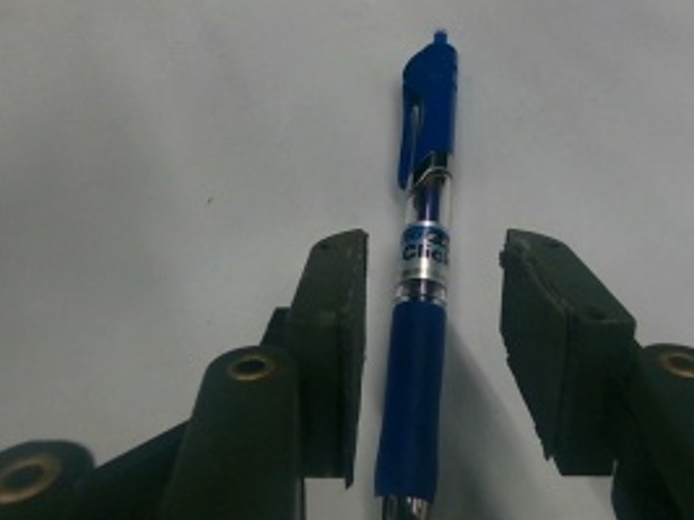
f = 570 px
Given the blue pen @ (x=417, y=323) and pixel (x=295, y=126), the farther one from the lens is pixel (x=295, y=126).
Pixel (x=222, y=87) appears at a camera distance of 18cm.
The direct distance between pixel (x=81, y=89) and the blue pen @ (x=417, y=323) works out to 15cm.
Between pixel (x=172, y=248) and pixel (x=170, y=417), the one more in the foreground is pixel (x=170, y=417).
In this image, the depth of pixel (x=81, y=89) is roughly 19cm.
